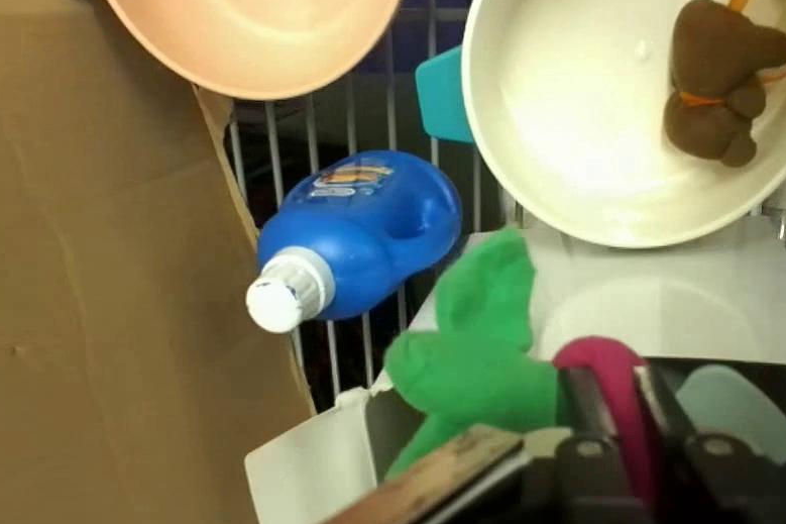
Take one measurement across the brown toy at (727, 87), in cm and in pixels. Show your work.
True size ≈ 3.9 cm
Edges: (671, 65), (765, 102)
Size in the image = √((765 − 671)² + (102 − 65)²) = 101 px
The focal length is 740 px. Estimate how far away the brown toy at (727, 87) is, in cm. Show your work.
Depth = focal length × true size / size in the image = 740 × 3.9 / 101 = 28.6 cm
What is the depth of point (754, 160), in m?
0.279
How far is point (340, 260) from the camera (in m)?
0.260
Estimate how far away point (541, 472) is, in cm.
12.7
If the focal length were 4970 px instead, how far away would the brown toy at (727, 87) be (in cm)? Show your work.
Depth = focal length × true size / size in the image = 4970 × 3.9 / 101 = 191.9 cm
